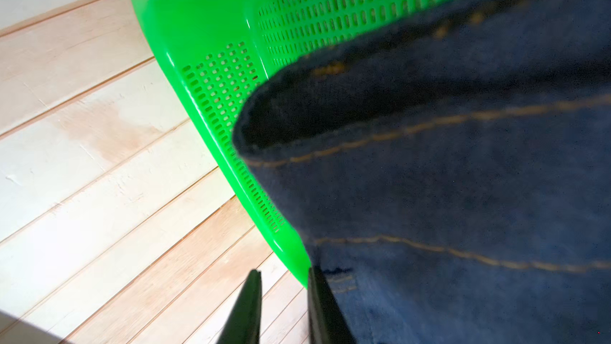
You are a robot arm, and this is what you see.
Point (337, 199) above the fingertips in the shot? Yep
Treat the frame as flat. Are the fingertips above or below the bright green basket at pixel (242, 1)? Below
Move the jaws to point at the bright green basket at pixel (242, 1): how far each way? Left: 3.2 cm, up: 9.6 cm
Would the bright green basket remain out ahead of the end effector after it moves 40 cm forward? Nope
